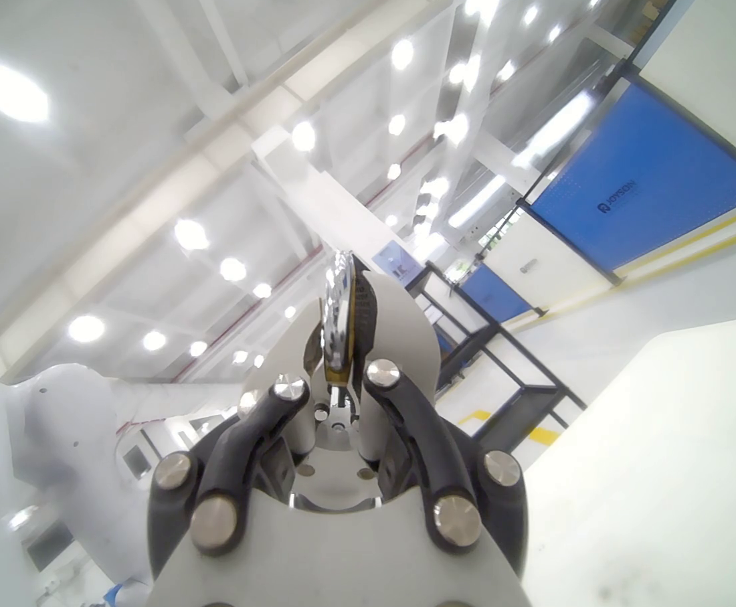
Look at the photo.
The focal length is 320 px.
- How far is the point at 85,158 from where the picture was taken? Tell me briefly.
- Somewhere near 2.14 m.
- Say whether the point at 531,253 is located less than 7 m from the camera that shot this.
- yes
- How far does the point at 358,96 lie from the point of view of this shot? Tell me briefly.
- The depth is 3.26 m.
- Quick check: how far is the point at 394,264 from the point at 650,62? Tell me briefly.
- Best guess: 1.93 m.
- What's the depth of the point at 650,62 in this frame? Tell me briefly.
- Around 1.58 m.
